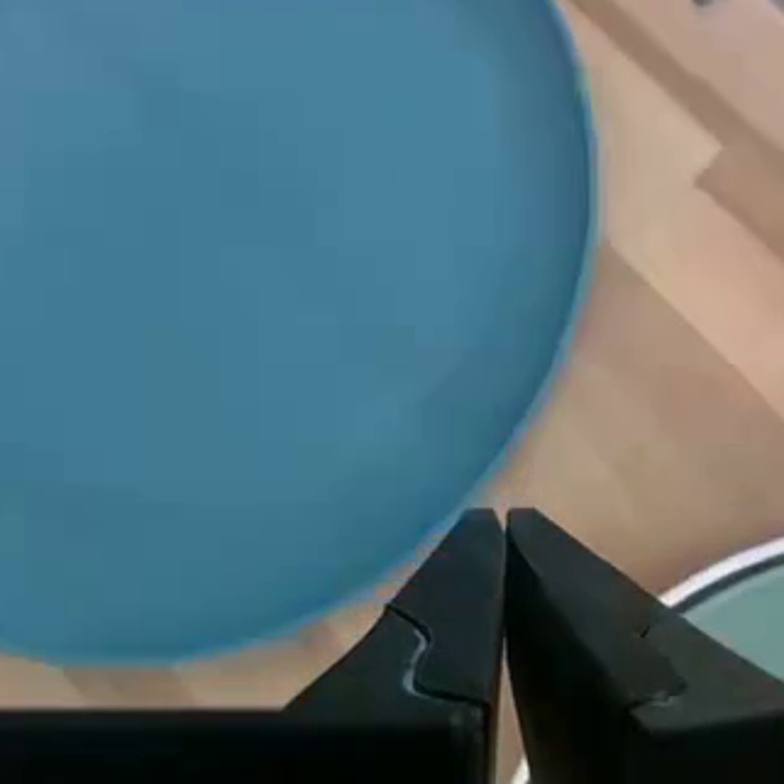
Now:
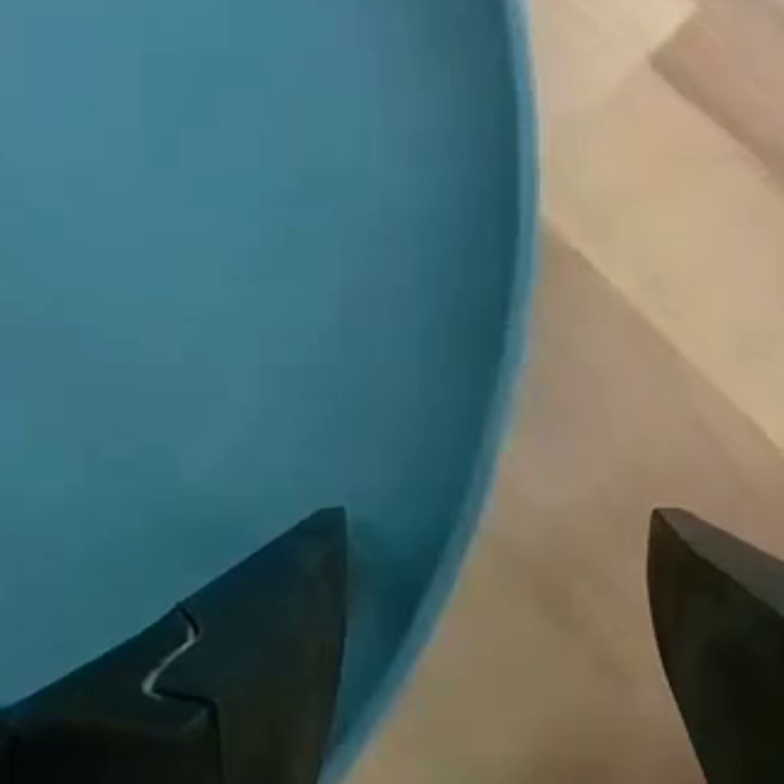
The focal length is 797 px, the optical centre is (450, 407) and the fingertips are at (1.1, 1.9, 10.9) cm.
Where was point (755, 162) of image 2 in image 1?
[752, 234]
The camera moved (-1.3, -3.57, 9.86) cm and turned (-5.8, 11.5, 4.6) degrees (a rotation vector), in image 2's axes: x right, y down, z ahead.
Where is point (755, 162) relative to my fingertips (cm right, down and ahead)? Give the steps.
Match in image 1: (752, 234)
Lens distortion: small
Corrected for the turn = (752, 234) rotated by (5.8, -11.5, -4.6) degrees = (568, 142)
Shift in x = 568 - 755 = -187 px
Pixels from centre = 568 - 450 = 118 px
Depth = (focal length × move right - pixels from centre × move ahead) / shift = (797 × (-1.3) - 118 × 9.86) / (-187) = (-1036.1 - 1163.48) / (-187) = -2199.58 / (-187) = 11.8 cm
Right of the camera = (x - centre x) × depth / focal length = (755 - 450) × 11.8 / 797 = 4.5 cm
Down from the camera = (y - centre y) × depth / focal length = (162 - 407) × 11.8 / 797 = -3.6 cm
From the fingertips = (right, down, depth) - fingertips = (4.5, -3.6, 11.8) - (1.1, 1.9, 10.9) = (3.4, -5.5, 0.9) cm
If I closed now, would that point be between the fingertips? no
